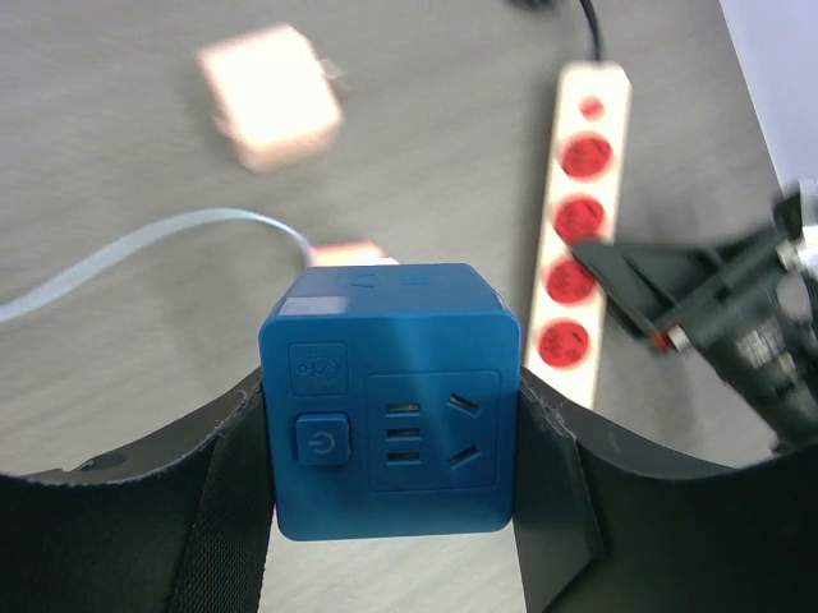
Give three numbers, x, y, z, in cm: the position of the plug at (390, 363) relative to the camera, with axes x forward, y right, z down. [11.0, -0.4, 1.2]
